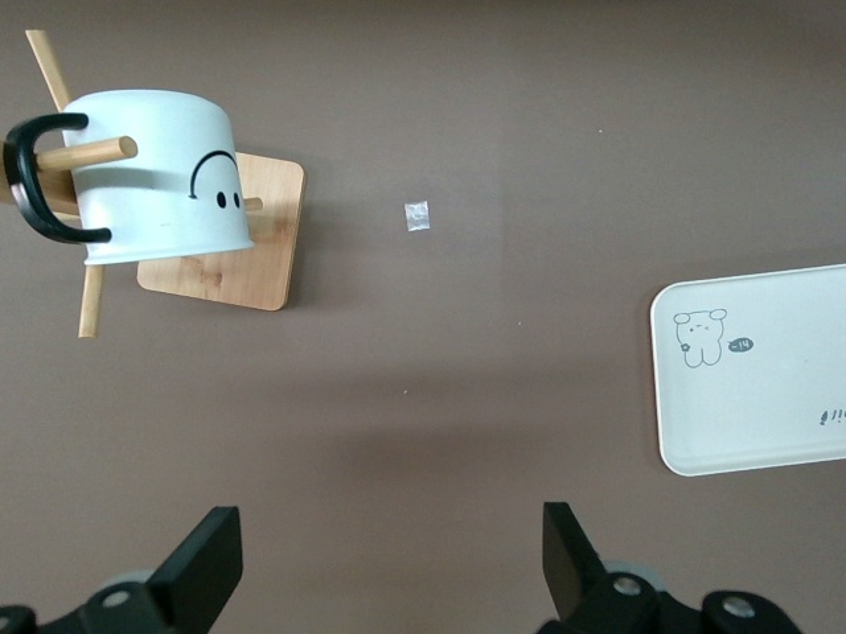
Is pulling the mug to the right in the photo a way to move it away from the black handle? yes
If this photo were flipped horizontally, left to right, would the black handle be on the right or left side of the mug? right
